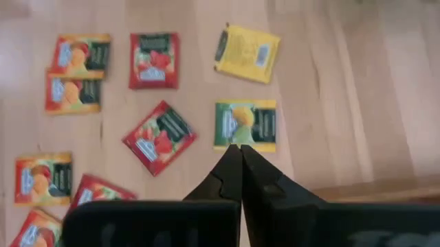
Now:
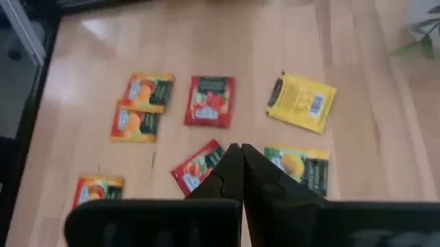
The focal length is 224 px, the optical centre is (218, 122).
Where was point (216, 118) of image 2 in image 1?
[163, 78]
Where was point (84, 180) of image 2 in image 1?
[23, 162]
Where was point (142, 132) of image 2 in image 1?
[83, 102]
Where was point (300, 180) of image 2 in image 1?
[251, 131]
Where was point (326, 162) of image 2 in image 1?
[274, 110]
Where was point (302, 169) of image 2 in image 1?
[252, 120]
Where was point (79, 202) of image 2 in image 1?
[23, 186]
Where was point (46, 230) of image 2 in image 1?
out of view
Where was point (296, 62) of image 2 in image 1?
[240, 12]
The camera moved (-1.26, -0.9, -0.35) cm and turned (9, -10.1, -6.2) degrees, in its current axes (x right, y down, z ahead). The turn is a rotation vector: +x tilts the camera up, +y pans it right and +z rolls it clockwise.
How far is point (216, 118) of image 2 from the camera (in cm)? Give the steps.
In image 1: (163, 78)
Lens distortion: small
Corrected for the turn = (163, 78) rotated by (-9, 10.1, 6.2) degrees = (207, 111)
Shift in x = 207 − 216 = -9 px, too small to triangulate
Estimated depth ≈ 30.8 cm
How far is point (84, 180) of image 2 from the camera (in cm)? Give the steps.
In image 1: (23, 162)
Lens distortion: small
Corrected for the turn = (23, 162) rotated by (-9, 10.1, 6.2) degrees = (75, 174)
Shift in x = 75 − 84 = -9 px, too small to triangulate
Estimated depth ≈ 32.8 cm
